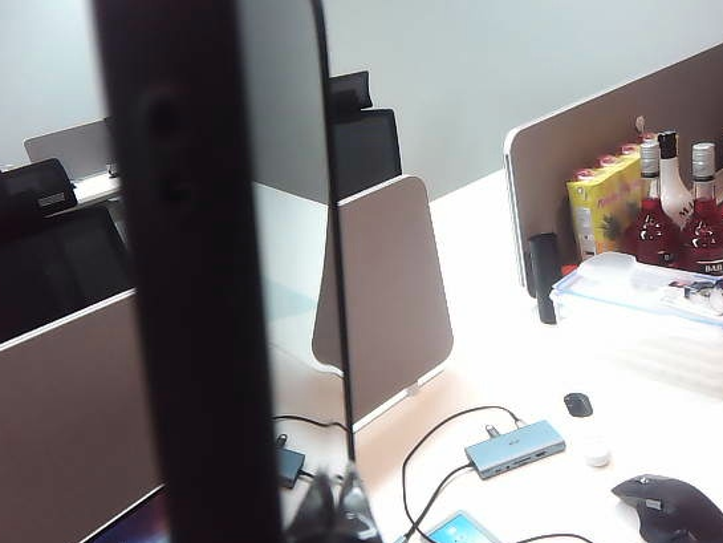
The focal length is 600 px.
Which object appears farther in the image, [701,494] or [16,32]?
[16,32]

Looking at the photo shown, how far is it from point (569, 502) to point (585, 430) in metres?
0.107

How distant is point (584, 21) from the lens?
2.317m

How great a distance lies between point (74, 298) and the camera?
2082 millimetres

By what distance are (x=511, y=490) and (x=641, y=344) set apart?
30.1 cm

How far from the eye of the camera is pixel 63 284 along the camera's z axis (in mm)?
2054

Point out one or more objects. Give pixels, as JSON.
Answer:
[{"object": "black phone", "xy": [222, 239]}]

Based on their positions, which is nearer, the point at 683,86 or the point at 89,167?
the point at 683,86

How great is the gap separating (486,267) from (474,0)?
178.2 centimetres

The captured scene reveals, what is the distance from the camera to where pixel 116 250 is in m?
2.149

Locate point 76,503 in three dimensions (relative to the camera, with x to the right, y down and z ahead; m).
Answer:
(-0.309, 0.252, 0.669)

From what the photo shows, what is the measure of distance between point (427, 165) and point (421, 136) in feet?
0.539

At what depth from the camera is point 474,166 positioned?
3067mm

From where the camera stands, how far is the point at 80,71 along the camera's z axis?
11.473 ft

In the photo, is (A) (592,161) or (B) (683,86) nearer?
(A) (592,161)

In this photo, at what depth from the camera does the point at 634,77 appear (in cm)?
121.1

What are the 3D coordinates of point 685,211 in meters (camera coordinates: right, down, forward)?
(0.564, -0.104, 1.043)

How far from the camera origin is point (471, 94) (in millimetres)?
2892
